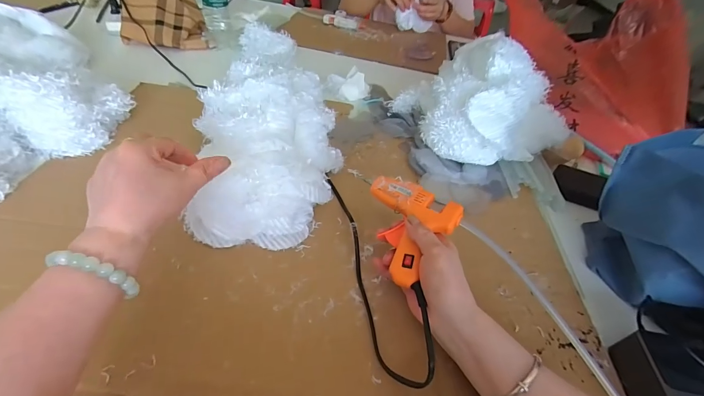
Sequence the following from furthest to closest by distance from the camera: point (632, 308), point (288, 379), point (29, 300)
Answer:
point (632, 308)
point (288, 379)
point (29, 300)

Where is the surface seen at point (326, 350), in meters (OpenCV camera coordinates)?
(-0.025, 0.151, 0.323)

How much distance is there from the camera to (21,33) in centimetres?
62.0

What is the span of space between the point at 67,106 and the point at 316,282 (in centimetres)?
44.0

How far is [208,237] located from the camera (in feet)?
1.286

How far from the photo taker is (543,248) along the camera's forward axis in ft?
1.483

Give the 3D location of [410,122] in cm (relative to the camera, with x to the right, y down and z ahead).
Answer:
(11.8, -15.1, 65.0)

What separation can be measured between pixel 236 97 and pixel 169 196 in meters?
0.247

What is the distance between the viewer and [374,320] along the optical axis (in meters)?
0.349

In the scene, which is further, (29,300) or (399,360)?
(399,360)

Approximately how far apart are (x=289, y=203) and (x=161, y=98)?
1.430 feet

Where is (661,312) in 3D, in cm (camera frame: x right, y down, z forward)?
(34.2, 12.6, 35.8)

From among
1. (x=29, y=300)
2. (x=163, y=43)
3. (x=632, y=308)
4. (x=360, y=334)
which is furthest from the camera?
(x=163, y=43)

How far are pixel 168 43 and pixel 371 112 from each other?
0.531 meters

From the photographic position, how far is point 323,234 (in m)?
0.425

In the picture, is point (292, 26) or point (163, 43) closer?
point (163, 43)

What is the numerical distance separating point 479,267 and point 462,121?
9.80 inches

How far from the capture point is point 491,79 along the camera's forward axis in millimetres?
564

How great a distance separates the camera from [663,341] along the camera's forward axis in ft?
1.100

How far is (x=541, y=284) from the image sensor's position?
41.9cm

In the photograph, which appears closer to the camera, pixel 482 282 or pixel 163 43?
pixel 482 282

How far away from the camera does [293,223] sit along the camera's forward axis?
1.365 feet

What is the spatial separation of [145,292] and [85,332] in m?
0.128
